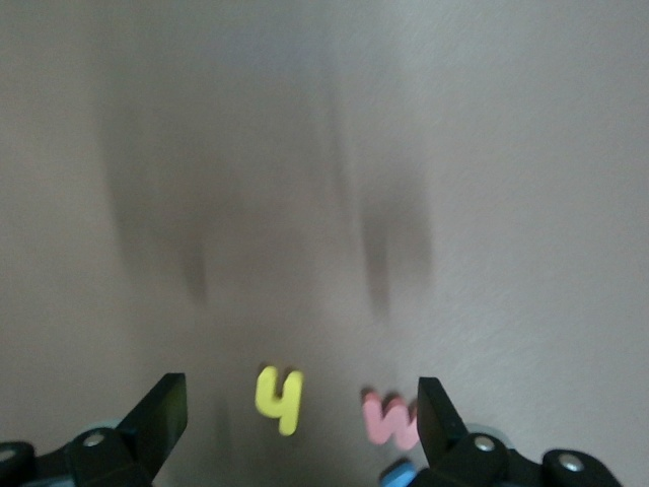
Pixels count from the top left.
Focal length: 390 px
In the real scene, pixel (30, 32) and pixel (209, 272) are separated by 6 in, point to point.
In camera coordinates, pixel (209, 272) has a depth of 8 in.
Measured point to point, pixel (165, 105) and pixel (284, 302) are 5 in apart.
The range from the camera to pixel (165, 105) is 8 in.
The distance between the lens and pixel (194, 111) is 8 in.
The photo places pixel (94, 251) at a depth of 8 in.
The estimated depth of pixel (391, 294) from the camera is 8 in.
